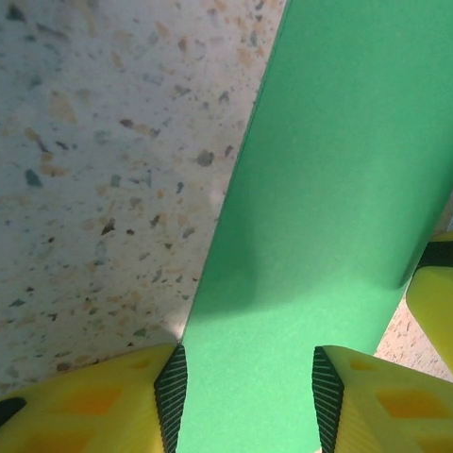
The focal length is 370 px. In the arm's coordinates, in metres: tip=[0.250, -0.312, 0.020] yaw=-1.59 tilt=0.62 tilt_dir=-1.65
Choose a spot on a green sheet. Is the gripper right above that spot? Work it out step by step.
Green sheet: at (377, 94)
Going straight down, the gripper lands at: (228, 337)
Error right in the image: about 0.047 m
Error up in the image: about 0.059 m
Image right, in the arm's axes = (cos(yaw), sin(yaw)) = (cos(-1.59), sin(-1.59)) = (-0.019, -1.000)
Image up, in the arm's axes = (-sin(yaw), cos(yaw)) = (1.000, -0.019)
Move = error right * image right + error up * image up = 0.047 * (-0.019, -1.000) + 0.059 * (1.000, -0.019) = (0.058, -0.048) m
Target = tip + move = (0.250, -0.312) + (0.058, -0.048) = (0.308, -0.360) m
Distance to move = sqrt(0.058^2 + (-0.048)^2) = 0.075 m
Lined up (within 0.02 m)? 0.075 >= 0.02, so no
